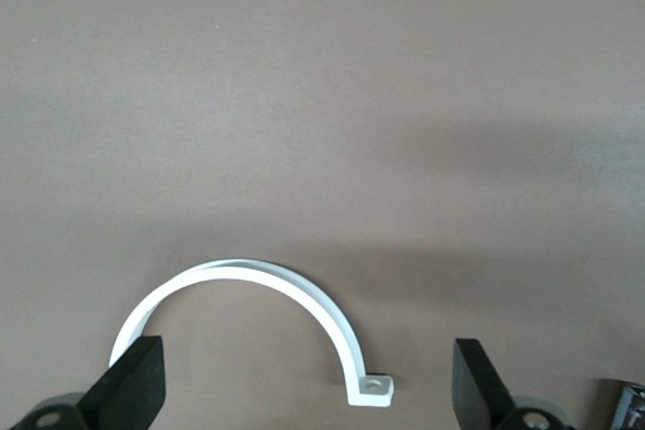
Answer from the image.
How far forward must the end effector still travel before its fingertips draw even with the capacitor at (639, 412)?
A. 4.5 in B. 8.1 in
A
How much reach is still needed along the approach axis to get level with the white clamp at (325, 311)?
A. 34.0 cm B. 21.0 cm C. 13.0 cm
C
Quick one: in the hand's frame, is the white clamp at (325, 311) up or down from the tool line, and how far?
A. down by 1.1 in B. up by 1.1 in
A
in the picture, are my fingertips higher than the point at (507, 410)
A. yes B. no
A
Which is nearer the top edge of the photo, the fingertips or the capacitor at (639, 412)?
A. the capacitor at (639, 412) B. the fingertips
B
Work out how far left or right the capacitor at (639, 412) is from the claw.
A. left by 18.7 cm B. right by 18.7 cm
B
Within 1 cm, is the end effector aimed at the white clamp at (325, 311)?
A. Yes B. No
B
